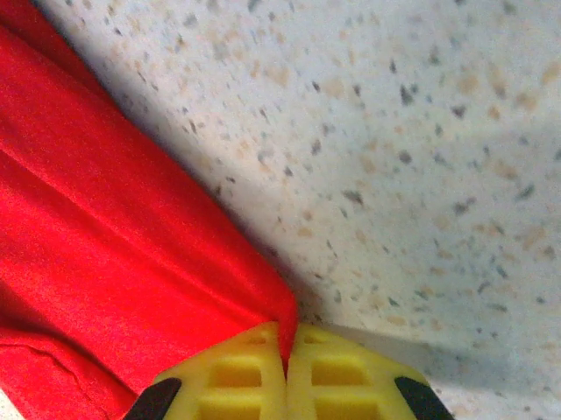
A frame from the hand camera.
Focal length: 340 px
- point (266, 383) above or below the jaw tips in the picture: below
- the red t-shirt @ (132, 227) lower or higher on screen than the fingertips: higher
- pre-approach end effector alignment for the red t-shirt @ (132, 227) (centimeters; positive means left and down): 4, -3
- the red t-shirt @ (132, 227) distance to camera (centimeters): 9
